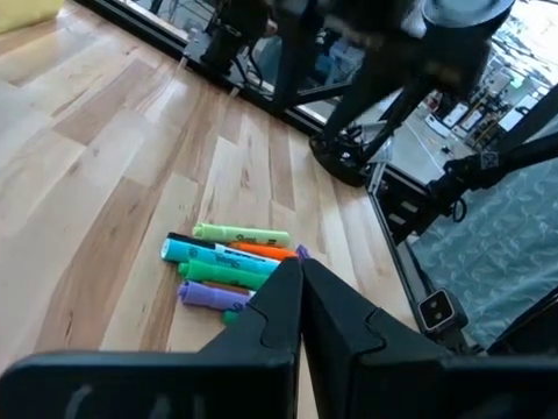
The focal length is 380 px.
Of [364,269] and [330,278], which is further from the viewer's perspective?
[364,269]

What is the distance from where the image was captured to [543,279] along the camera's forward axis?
218.9 cm

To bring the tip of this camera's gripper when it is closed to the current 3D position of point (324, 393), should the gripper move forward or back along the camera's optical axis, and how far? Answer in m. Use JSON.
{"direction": "back", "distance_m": 0.031}

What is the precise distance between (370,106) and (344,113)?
2.0 cm

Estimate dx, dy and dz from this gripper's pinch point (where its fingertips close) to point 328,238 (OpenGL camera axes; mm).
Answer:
(62, -20, -423)

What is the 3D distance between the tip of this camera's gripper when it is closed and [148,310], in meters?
0.221

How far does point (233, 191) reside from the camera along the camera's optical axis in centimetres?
48.5

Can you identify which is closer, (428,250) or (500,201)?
(500,201)

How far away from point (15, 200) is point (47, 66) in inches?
9.62

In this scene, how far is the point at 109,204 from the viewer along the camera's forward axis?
0.348m

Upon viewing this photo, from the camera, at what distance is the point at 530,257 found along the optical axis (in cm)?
228.1

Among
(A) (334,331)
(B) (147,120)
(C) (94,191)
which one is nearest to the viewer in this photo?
(A) (334,331)

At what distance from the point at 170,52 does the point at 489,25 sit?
1.997ft

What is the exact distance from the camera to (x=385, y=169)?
845 mm

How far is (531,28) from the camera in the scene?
455.2cm

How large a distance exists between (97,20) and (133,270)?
534 millimetres

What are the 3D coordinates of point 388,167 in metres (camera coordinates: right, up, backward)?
(0.250, 0.096, -0.865)

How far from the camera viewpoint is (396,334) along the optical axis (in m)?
0.065

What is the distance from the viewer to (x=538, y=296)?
2.182m

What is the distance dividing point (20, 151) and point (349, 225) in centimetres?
44.3

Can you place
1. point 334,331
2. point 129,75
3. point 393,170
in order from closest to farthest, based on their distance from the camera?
point 334,331 < point 129,75 < point 393,170

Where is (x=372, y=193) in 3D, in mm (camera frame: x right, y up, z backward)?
(186, 31, -754)

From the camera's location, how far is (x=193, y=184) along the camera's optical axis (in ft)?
1.463

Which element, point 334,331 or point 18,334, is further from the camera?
point 18,334

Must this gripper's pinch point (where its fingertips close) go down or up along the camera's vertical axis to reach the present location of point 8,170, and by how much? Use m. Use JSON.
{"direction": "up", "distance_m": 0.053}

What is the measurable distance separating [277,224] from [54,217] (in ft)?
0.847

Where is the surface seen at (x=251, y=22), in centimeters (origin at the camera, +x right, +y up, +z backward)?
(-4.8, 32.4, -65.5)
